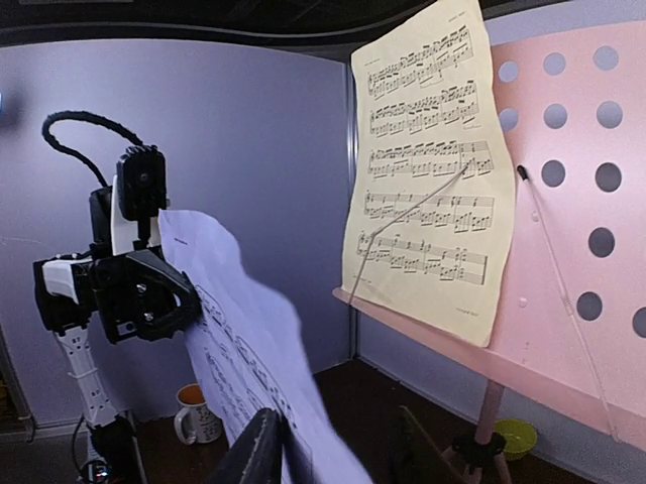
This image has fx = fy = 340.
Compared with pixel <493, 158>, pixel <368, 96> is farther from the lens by 13.3 cm.
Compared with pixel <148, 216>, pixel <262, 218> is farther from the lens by 64.2 cm.
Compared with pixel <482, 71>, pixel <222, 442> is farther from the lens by 44.3 cm.
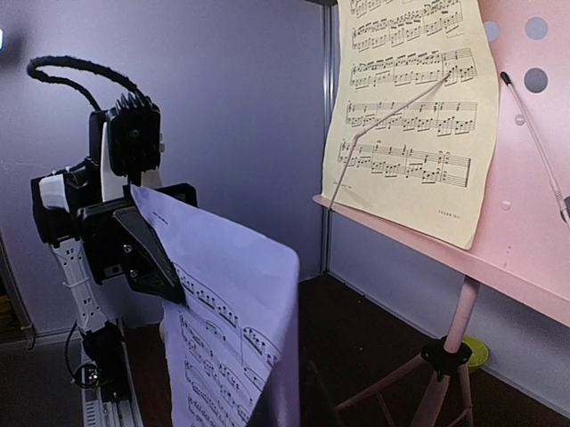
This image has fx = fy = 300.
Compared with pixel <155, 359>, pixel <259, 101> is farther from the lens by 20.3 cm.
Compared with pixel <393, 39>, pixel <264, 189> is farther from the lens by 64.7 cm.
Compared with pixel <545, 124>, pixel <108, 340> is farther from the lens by 36.2 cm.
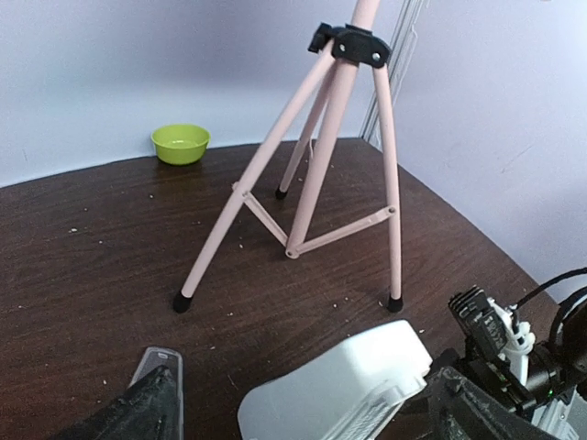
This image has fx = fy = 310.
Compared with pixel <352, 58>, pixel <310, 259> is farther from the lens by 20.4 cm.
